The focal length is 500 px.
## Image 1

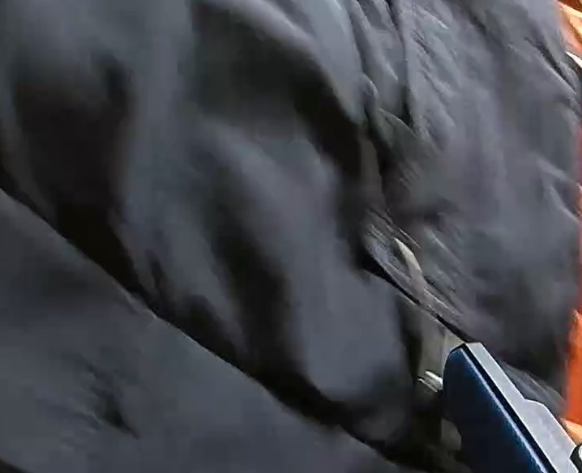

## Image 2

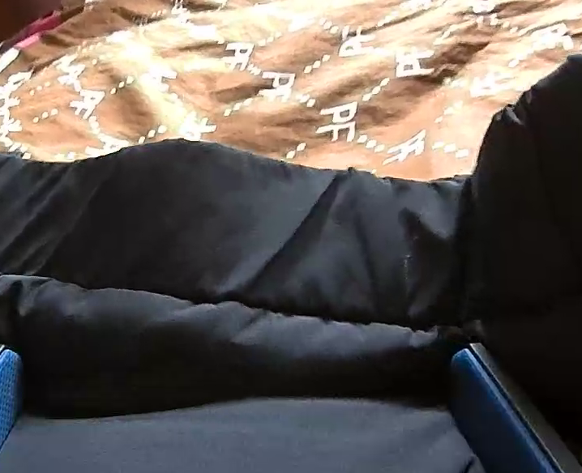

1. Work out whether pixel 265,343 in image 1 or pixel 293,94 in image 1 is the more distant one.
Pixel 293,94 in image 1.
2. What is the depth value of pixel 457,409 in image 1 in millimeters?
102 millimeters.
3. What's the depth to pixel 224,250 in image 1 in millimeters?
106 millimeters.
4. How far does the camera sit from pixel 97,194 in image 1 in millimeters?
95 millimeters.
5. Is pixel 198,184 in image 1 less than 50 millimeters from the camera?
No.
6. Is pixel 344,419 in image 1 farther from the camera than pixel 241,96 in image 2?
No.
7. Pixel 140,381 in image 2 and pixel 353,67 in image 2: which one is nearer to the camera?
Pixel 140,381 in image 2.
